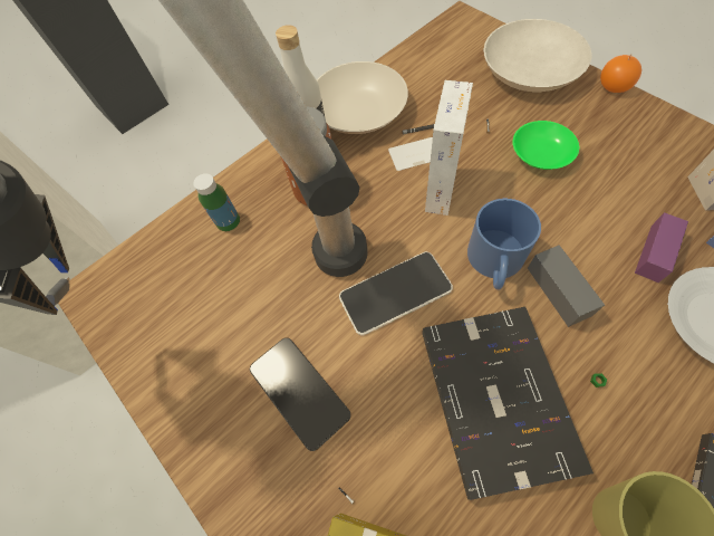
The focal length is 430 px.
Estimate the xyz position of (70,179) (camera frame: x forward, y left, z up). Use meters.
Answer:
(1.959, 1.312, 0.407)

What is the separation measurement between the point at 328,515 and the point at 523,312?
0.363 meters

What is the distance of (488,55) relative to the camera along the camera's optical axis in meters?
0.826

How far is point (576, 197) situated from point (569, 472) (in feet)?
1.381

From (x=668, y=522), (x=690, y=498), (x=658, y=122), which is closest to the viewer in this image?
(x=690, y=498)

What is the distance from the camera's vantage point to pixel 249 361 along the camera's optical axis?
0.614 meters

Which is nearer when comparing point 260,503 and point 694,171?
point 260,503

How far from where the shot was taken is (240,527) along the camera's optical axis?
51.9 cm

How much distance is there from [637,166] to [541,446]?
49.8 cm

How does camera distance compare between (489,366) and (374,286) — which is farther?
(374,286)

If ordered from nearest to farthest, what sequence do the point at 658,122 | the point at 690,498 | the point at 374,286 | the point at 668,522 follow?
the point at 690,498 → the point at 668,522 → the point at 374,286 → the point at 658,122

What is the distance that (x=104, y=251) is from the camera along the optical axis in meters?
1.330

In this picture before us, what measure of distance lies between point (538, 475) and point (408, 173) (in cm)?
49.1

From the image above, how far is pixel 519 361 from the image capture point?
560 mm

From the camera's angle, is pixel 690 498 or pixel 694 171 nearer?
pixel 690 498

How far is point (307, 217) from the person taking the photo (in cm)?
72.2

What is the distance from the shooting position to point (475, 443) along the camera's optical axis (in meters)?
0.519

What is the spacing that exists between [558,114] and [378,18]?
189.1 centimetres

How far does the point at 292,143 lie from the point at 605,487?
1.743 feet

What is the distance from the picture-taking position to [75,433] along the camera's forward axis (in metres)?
1.429

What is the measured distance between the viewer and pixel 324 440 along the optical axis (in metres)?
0.550

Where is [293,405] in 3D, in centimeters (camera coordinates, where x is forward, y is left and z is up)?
(57.3, 8.4, -18.5)

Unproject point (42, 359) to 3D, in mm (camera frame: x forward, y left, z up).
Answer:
(1348, 991, -287)
